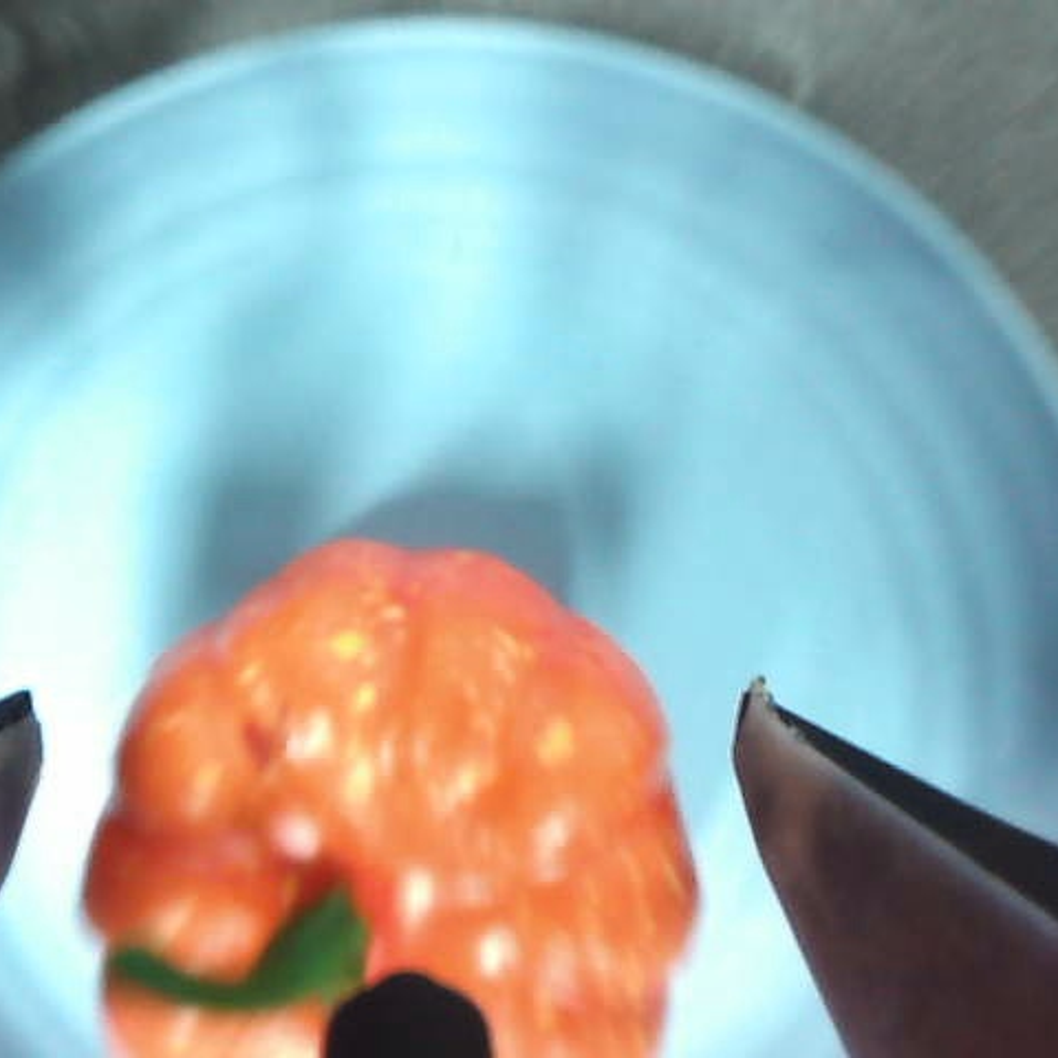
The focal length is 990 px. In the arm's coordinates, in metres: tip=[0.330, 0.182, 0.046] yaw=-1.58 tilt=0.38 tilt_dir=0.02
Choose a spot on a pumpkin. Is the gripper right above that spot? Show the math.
Pumpkin: at (411, 816)
Where the gripper would land: (391, 717)
Error right in the image ≈ 0.003 m
Error up in the image ≈ -0.007 m
Image right, in the arm's axes = (cos(yaw), sin(yaw)) = (cos(-1.58), sin(-1.58)) = (-0.009, -1.000)
Image up, in the arm's axes = (-sin(yaw), cos(yaw)) = (1.000, -0.009)
Move = error right * image right + error up * image up = 0.003 * (-0.009, -1.000) + (-0.007) * (1.000, -0.009) = (-0.007, -0.003) m
Target = tip + move = (0.330, 0.182) + (-0.007, -0.003) = (0.323, 0.179) m
Distance to move = sqrt((-0.007)^2 + (-0.003)^2) = 0.008 m
Lined up (within 0.02 m)? 0.008 < 0.02, so yes
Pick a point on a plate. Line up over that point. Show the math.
Plate: at (375, 287)
Where the gripper would land: (391, 717)
Error right in the image ≈ -0.003 m
Error up in the image ≈ 0.064 m
Image right, in the arm's axes = (cos(yaw), sin(yaw)) = (cos(-1.58), sin(-1.58)) = (-0.009, -1.000)
Image up, in the arm's axes = (-sin(yaw), cos(yaw)) = (1.000, -0.009)
Move = error right * image right + error up * image up = -0.003 * (-0.009, -1.000) + 0.064 * (1.000, -0.009) = (0.064, 0.002) m
Target = tip + move = (0.330, 0.182) + (0.064, 0.002) = (0.394, 0.184) m
Distance to move = sqrt(0.064^2 + 0.002^2) = 0.064 m
Lined up before moving (within 0.02 m)? 0.064 >= 0.02, so no
